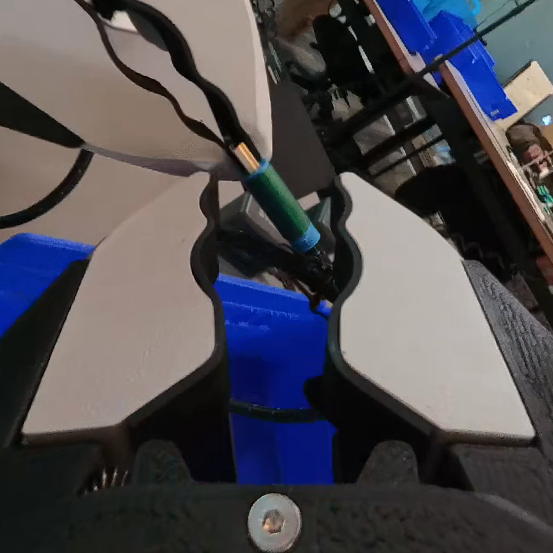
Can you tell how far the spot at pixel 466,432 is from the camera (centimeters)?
6.7 cm.

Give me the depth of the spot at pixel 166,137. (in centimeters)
I'd say 12.6 cm.

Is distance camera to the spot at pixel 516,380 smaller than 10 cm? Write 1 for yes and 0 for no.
1

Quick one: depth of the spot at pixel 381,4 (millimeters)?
It's 1707 mm away.

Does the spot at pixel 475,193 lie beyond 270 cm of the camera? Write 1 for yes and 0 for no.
0

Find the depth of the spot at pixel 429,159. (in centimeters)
Maybe 378.9 cm.

